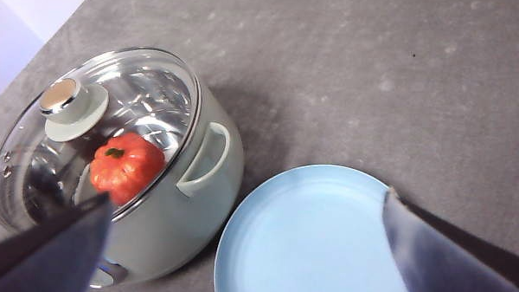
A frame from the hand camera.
Q1. Determine if the end effector, advanced 13 centimeters along its pointing direction, would still be short of the blue plate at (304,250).
A1. yes

Q2. Which way should you move, and how far in each direction, so you point directly at the blue plate? A rough figure will do.
A2. 6 centimeters right and 19 centimeters down, then it's aligned.

